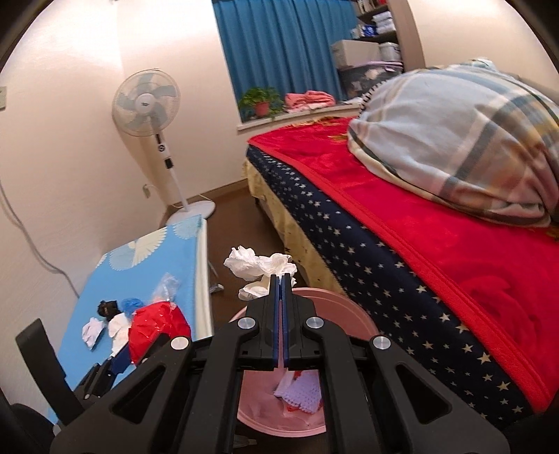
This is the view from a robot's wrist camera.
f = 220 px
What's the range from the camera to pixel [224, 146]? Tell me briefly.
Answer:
Roughly 1.51 m.
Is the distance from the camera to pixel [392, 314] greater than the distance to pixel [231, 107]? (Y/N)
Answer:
N
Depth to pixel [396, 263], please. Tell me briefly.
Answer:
Depth: 0.21 m.
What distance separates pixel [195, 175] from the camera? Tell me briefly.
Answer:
I'd say 1.53 m.
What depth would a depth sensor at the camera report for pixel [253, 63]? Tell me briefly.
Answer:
The depth is 1.70 m.
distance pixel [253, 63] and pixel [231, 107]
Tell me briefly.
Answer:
0.85 m
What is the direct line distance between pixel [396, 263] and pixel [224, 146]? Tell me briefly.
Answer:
Roughly 1.56 m.
